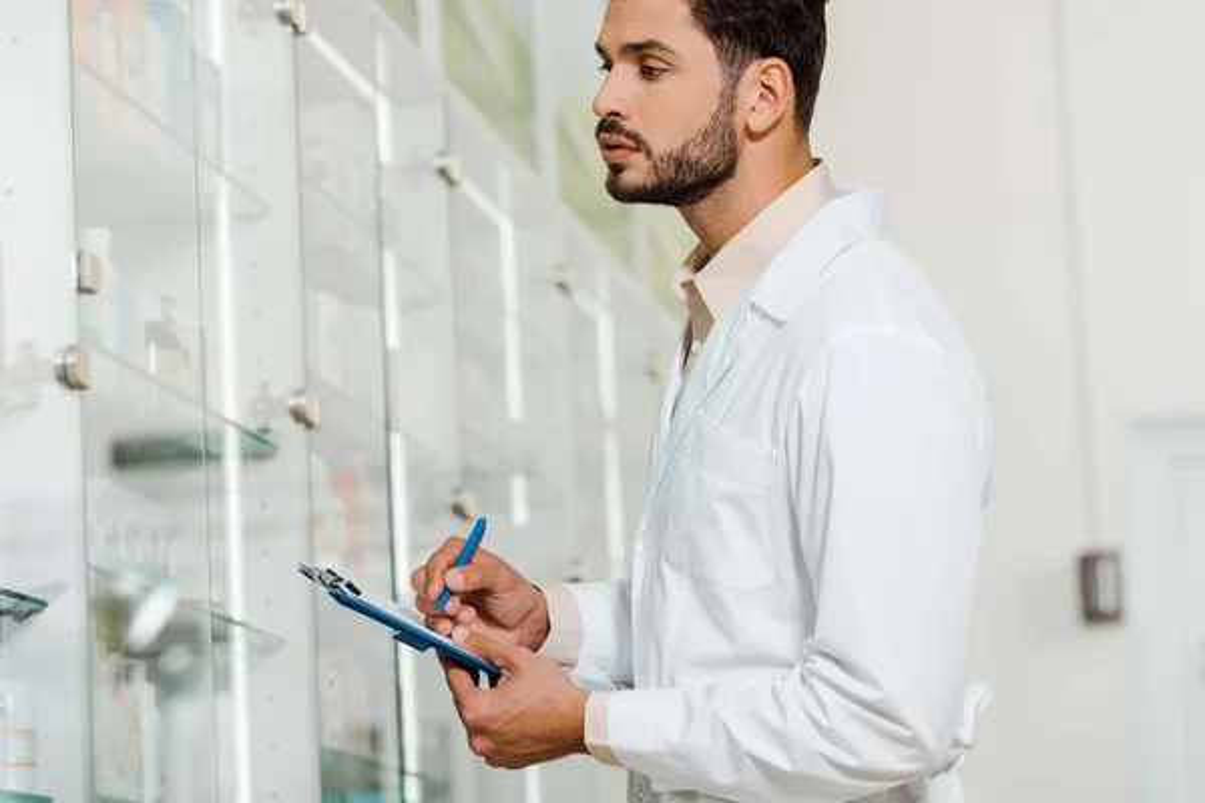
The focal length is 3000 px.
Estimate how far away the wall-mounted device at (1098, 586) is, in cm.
738.9
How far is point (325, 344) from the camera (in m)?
4.368
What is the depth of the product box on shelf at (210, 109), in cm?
390.2
